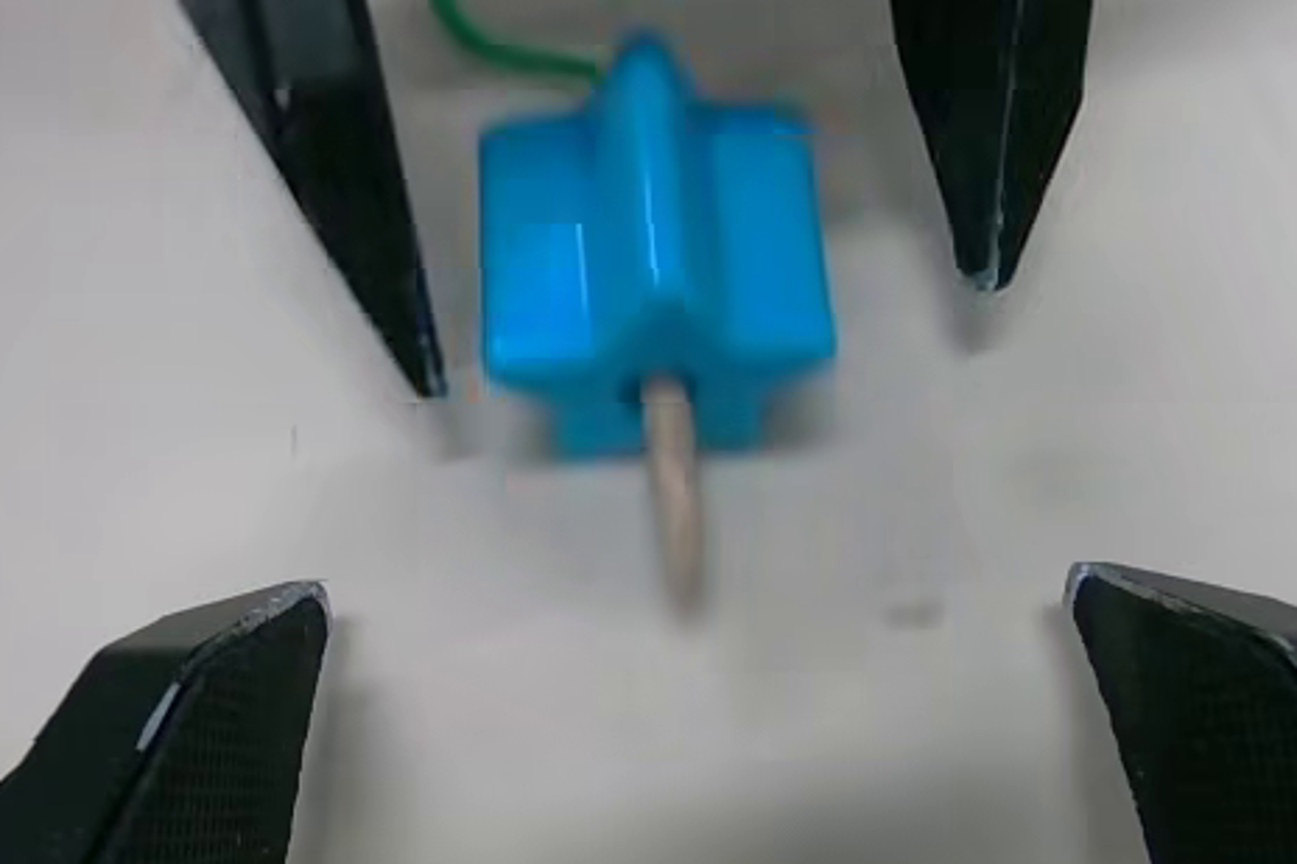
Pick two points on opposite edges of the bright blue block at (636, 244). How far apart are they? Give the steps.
Real size ≈ 3.1 cm
Edge pixels: (481, 253), (819, 234)
Apparent size = √((819 − 481)² + (253 − 234)²) = 339 px
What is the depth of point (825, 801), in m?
0.10
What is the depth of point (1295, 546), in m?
0.11
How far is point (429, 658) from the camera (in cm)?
10.9
